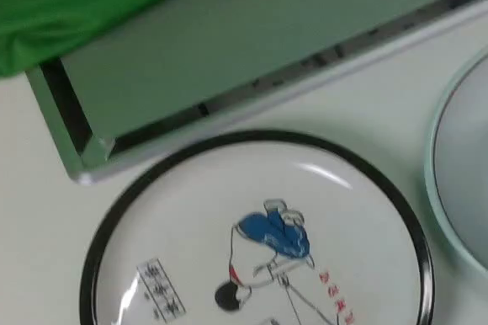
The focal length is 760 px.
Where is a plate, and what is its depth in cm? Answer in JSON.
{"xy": [257, 282], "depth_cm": 42.2}
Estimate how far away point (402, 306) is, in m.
0.410
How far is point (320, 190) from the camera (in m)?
0.431
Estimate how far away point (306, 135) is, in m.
0.426
